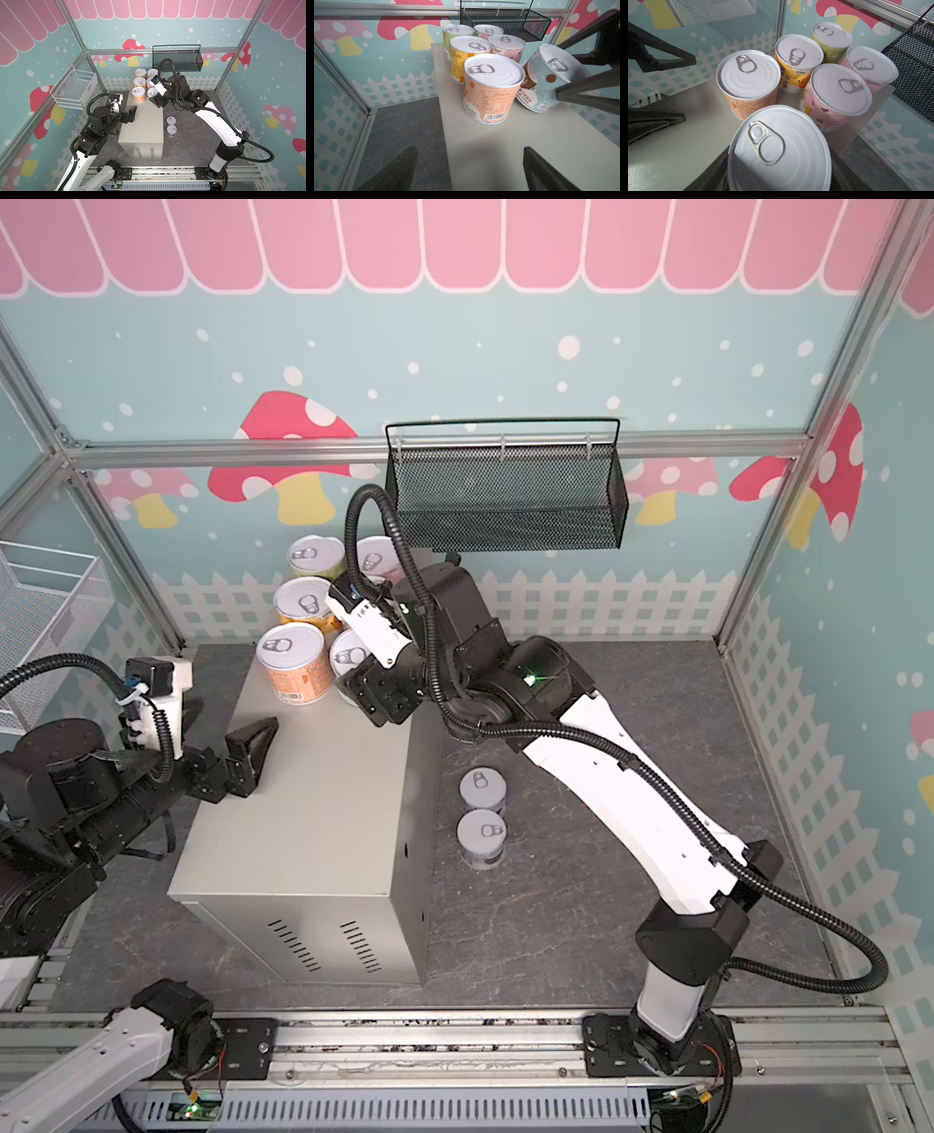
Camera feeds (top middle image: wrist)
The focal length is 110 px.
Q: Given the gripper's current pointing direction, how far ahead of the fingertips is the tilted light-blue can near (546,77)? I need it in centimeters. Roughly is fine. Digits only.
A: 6
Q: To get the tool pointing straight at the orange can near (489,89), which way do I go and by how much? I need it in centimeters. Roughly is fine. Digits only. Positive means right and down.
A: +2, -4
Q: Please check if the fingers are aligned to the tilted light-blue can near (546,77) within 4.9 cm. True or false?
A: False.
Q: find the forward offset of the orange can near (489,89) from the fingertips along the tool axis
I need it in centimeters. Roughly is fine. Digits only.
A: 4
